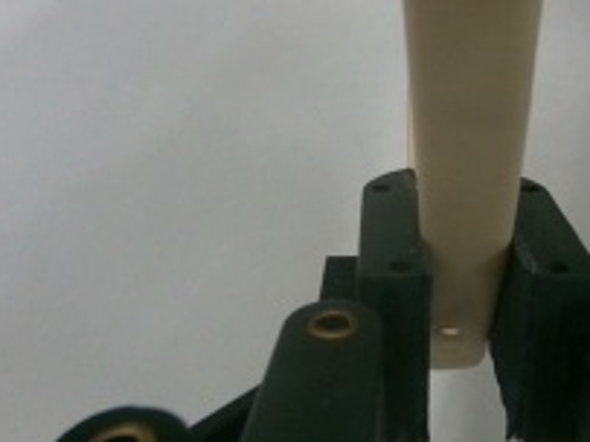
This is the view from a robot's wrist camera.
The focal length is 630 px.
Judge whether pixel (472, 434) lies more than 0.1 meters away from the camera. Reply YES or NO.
YES
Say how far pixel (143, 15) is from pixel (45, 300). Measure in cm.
Around 11.5 centimeters
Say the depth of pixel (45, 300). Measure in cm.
Around 17.8 centimeters
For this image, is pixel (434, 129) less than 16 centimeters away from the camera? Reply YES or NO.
YES
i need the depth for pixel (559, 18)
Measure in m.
Around 0.230 meters
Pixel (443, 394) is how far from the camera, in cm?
Around 15.6 centimeters
